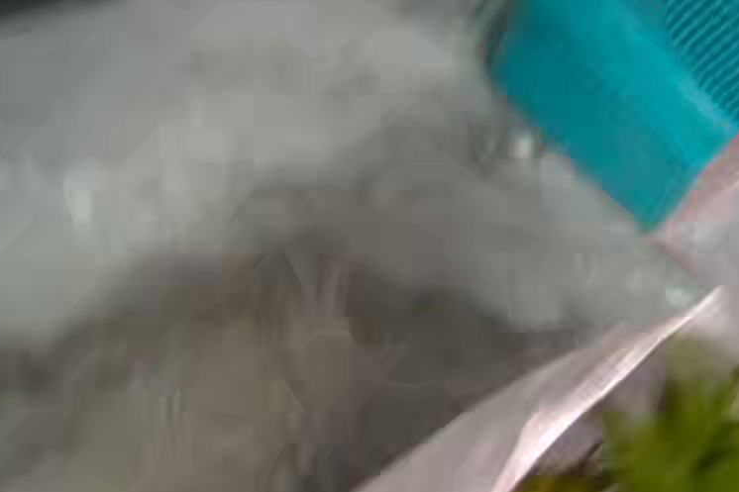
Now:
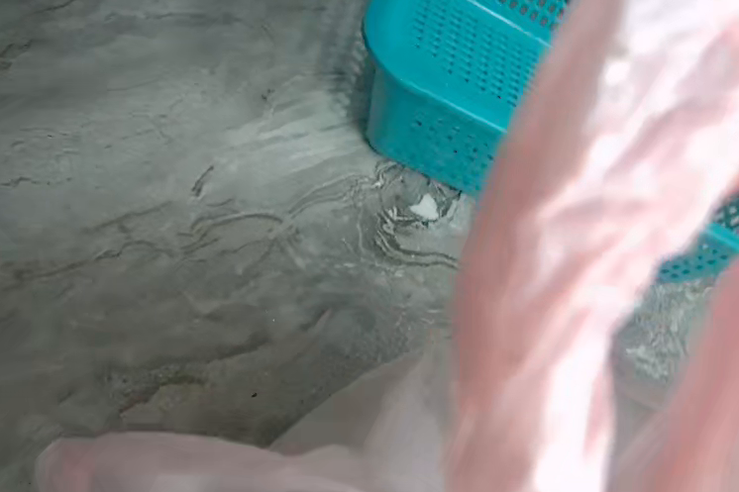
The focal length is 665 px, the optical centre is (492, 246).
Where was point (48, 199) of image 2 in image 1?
[229, 16]
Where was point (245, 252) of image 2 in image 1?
[369, 120]
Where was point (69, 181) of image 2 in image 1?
[248, 9]
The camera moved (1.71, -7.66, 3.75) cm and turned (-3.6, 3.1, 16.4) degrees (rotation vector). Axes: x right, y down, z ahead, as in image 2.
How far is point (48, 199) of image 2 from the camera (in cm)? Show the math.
Same point in image 1: (229, 16)
Lens distortion: small, but non-square pixels can throw off triangulation
Depth ≈ 34.0 cm
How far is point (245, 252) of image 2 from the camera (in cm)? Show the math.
Same point in image 1: (369, 120)
Lens distortion: small, but non-square pixels can throw off triangulation
Depth ≈ 37.9 cm
